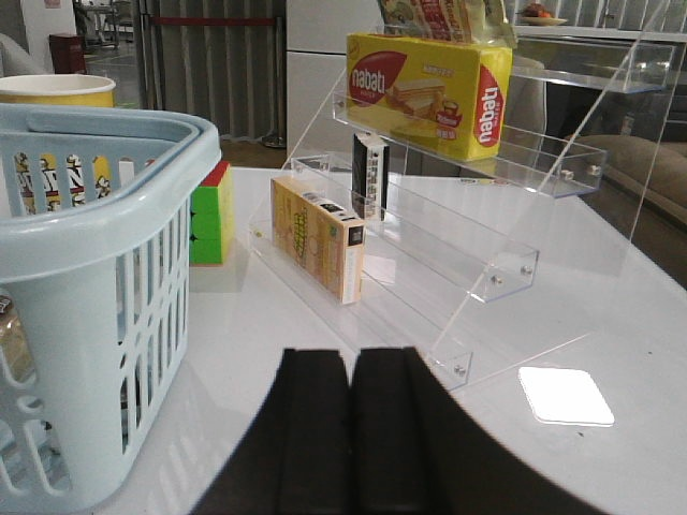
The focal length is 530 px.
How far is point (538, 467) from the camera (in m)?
0.343
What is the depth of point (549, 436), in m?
0.368
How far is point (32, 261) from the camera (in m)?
0.194
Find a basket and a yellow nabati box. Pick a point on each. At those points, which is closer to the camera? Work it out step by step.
Basket: at (93, 270), depth ≈ 22.4 cm
Yellow nabati box: at (433, 93), depth ≈ 47.2 cm
Compare the depths: 22.4 < 47.2
Answer: basket
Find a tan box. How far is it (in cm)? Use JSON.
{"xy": [316, 231], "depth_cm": 51.7}
